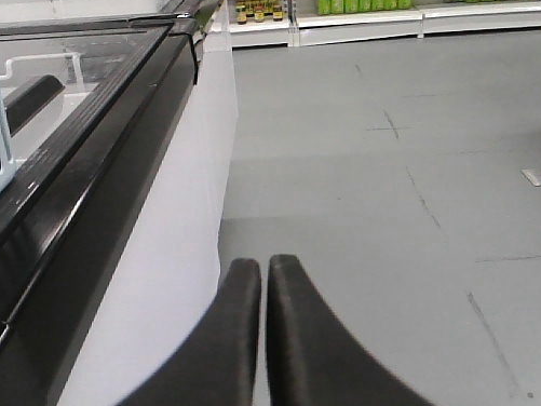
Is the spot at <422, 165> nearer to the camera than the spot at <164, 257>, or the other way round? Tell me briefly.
Closer: the spot at <164, 257>

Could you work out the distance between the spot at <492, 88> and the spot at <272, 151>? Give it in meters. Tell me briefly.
Estimated: 1.33 m.

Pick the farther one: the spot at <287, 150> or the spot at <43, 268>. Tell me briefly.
The spot at <287, 150> is further away.

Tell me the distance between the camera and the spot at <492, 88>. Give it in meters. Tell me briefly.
It's roughly 2.84 m from the lens.

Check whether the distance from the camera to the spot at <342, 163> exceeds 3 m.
No

